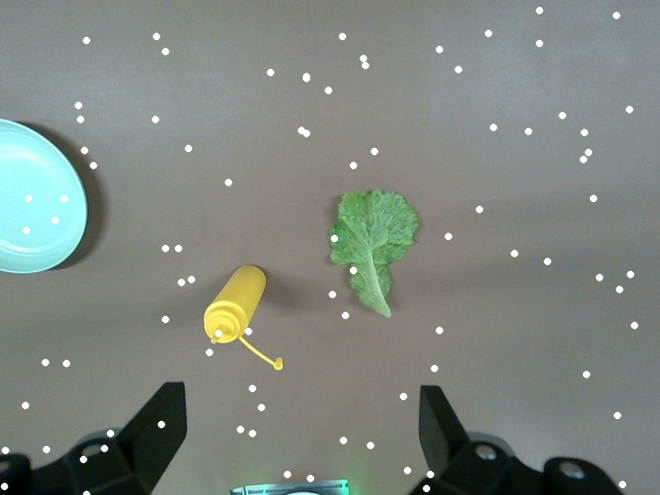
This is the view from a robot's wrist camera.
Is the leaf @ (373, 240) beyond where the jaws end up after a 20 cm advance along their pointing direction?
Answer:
Yep
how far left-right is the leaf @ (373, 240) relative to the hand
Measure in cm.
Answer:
right: 6.9
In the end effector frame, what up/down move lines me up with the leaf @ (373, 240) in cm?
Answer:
up: 2.8
